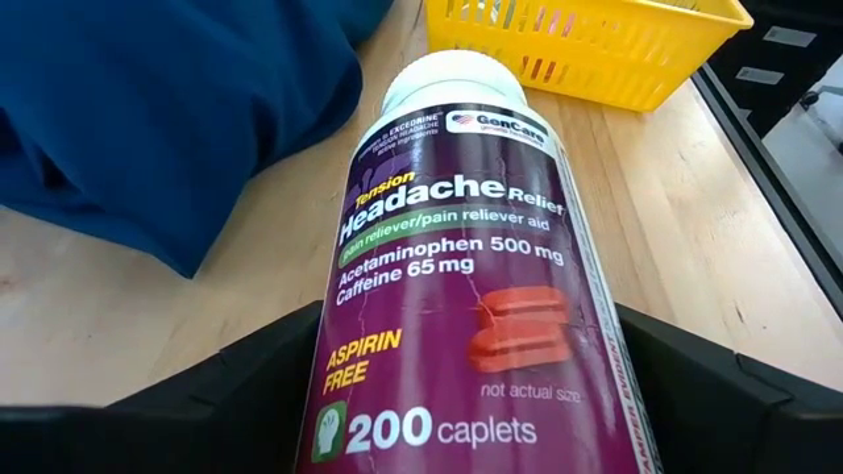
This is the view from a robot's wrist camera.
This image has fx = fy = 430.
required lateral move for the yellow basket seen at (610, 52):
right
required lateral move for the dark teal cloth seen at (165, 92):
left
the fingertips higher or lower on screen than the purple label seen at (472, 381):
higher
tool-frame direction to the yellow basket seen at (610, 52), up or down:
up
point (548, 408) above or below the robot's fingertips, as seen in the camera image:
below
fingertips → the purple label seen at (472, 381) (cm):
5.2
